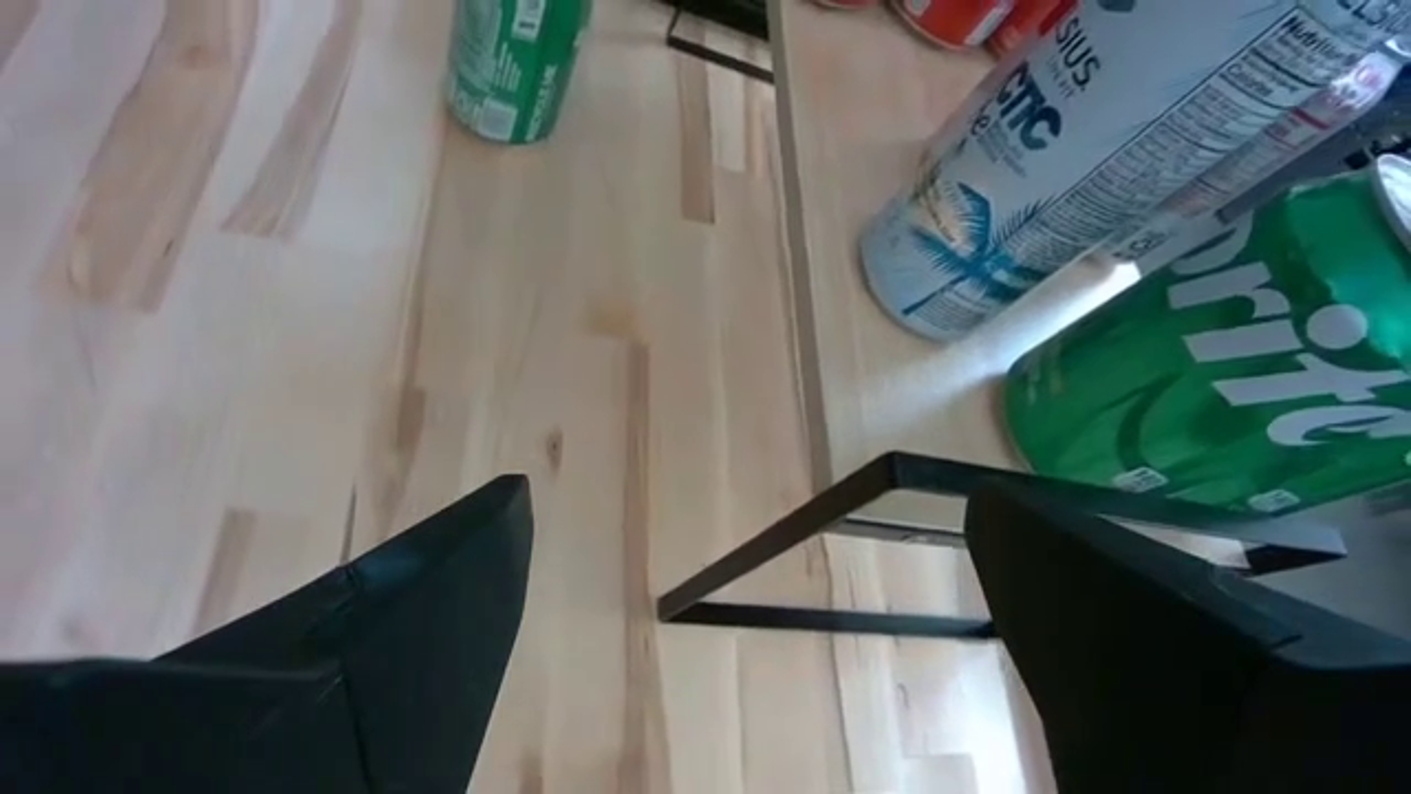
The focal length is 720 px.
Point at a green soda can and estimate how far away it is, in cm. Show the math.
Pixel: (516, 36)
Endpoints: (451, 60), (569, 74)
Span in the image = sqrt((569 - 451)**2 + (74 - 60)**2) = 119 px
True span ~ 6.0 cm
Distance = focal length * true span / span in the image = 720 * 6.0 / 119 = 36.3 cm
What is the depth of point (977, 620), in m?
0.398
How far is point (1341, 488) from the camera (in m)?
0.205
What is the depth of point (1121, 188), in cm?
19.0
